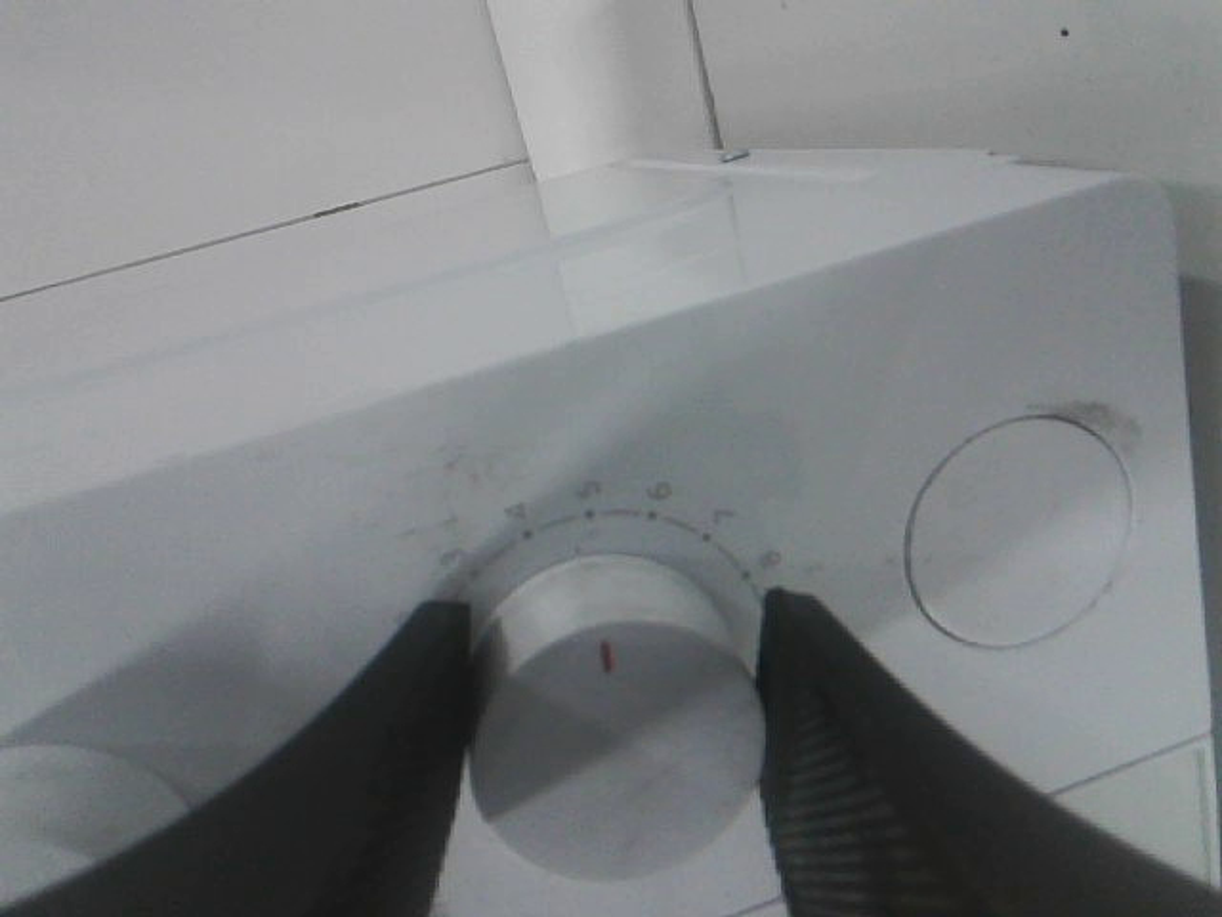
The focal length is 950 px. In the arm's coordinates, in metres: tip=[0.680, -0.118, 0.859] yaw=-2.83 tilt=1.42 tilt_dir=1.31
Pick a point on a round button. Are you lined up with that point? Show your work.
Round button: at (1016, 533)
Where the gripper would land, going straight down: (612, 669)
Gap right in the image ≈ -0.002 m
Gap up in the image ≈ -0.011 m (measured parallel to the ground, though from here the point appears above the landing spot)
Image right, in the arm's axes = (cos(yaw), sin(yaw)) = (cos(-2.83), sin(-2.83)) = (-0.952, -0.307)
Image up, in the arm's axes = (-sin(yaw), cos(yaw)) = (0.307, -0.952)
Move = gap right × image right + gap up × image up = -0.002 × (-0.952, -0.307) + (-0.011) × (0.307, -0.952) = (-0.001, 0.011) m
New position = tip + move = (0.680, -0.118) + (-0.001, 0.011) = (0.679, -0.107) m
Length of the move = √((-0.001)² + 0.011²) = 0.011 m
Lined up (within 0.02 m)? 0.011 < 0.02, so yes
